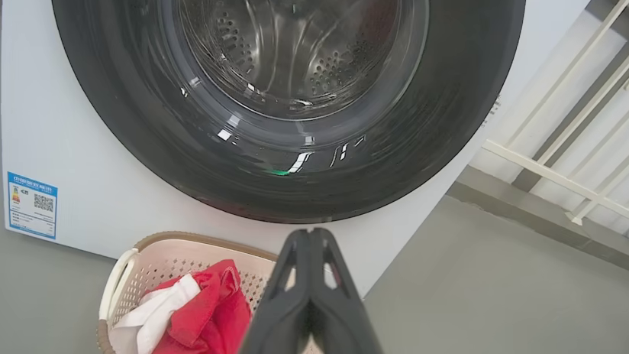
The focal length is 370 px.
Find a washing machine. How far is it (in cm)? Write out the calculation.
Position in the image: (266, 55)
Edges: (1, 100), (511, 100)
Apparent size = 511 − 1 = 510 px
True size ≈ 63.0 cm
Distance = focal length × true size ÷ apparent size = 370 × 63.0 ÷ 510 = 45.7 cm
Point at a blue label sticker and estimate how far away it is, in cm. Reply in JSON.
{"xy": [32, 195], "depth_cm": 51.4}
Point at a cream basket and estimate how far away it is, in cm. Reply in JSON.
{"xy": [171, 254], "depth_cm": 53.4}
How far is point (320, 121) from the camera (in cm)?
49.6
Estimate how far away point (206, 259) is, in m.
0.555
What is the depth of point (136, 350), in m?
0.411
